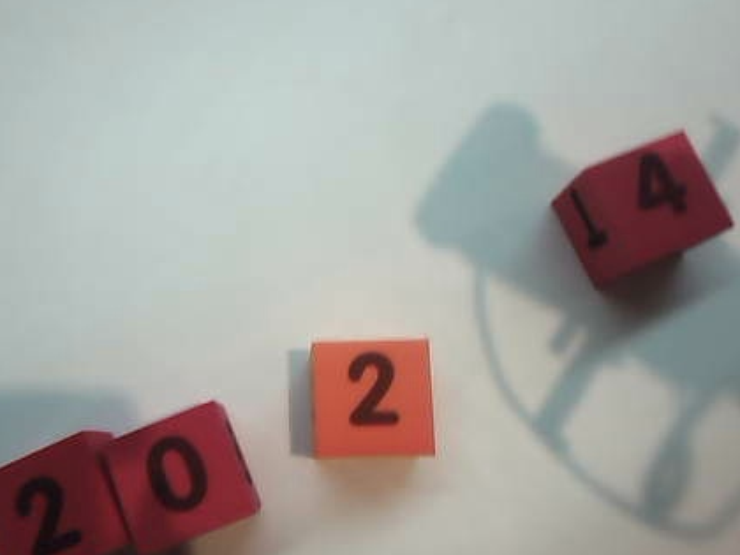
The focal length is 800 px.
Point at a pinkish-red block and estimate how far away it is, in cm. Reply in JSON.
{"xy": [180, 474], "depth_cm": 33.1}
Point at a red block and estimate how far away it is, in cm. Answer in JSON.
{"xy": [647, 205], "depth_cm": 36.0}
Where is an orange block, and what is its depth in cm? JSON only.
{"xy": [372, 390], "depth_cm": 34.0}
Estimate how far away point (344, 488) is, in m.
0.38
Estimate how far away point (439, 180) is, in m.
0.41
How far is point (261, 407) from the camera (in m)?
0.39
